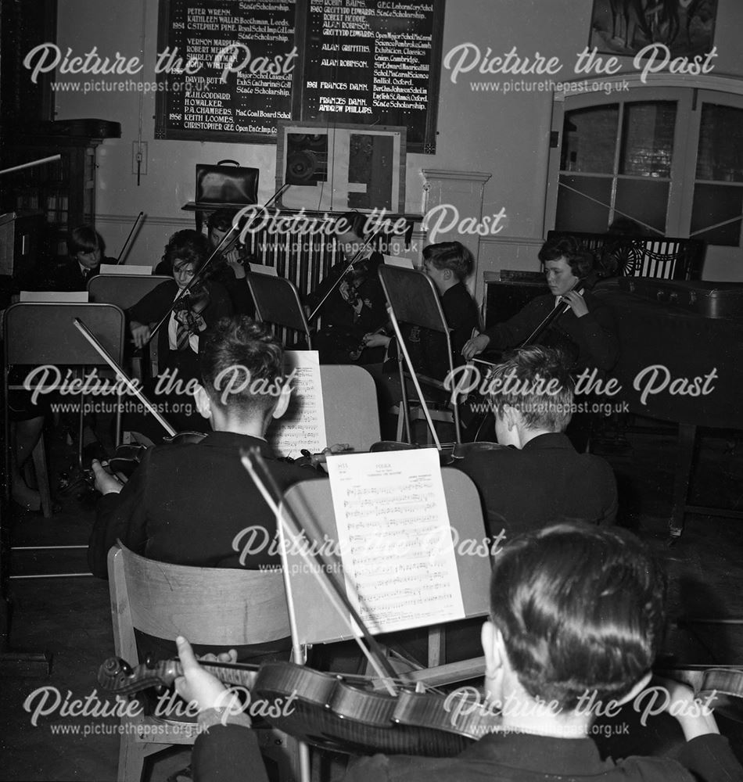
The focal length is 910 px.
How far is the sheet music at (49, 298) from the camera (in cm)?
312.5
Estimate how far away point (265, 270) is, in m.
4.195
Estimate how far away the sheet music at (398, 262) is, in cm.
350.6
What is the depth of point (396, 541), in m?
1.485
